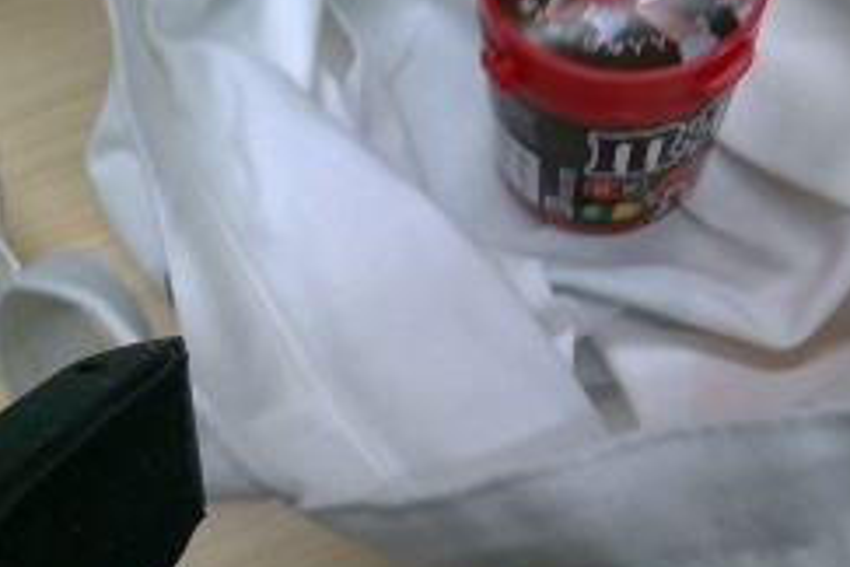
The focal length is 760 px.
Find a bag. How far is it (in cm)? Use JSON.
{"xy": [438, 348], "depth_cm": 16.1}
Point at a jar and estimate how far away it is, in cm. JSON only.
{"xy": [620, 78], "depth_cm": 15.6}
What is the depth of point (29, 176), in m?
0.252
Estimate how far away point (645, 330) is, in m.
0.194
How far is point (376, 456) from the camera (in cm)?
15.6
